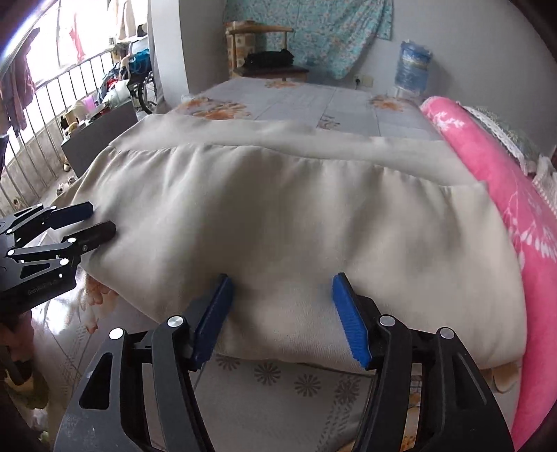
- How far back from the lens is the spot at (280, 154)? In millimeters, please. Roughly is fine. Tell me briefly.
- The spot at (280, 154) lies at roughly 155 mm from the camera.
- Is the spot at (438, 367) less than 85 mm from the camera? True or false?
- True.
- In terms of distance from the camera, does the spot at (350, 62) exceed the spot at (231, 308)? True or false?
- True.
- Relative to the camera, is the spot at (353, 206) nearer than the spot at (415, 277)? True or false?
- False.
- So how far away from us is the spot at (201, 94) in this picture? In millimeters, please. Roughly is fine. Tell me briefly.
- The estimated depth of the spot at (201, 94) from the camera is 439 mm.
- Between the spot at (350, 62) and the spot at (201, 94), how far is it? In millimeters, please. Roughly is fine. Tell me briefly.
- Measured point to point, the spot at (201, 94) and the spot at (350, 62) are 1413 mm apart.
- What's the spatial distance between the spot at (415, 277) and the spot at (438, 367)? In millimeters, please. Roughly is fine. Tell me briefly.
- The Euclidean distance from the spot at (415, 277) to the spot at (438, 367) measures 71 mm.
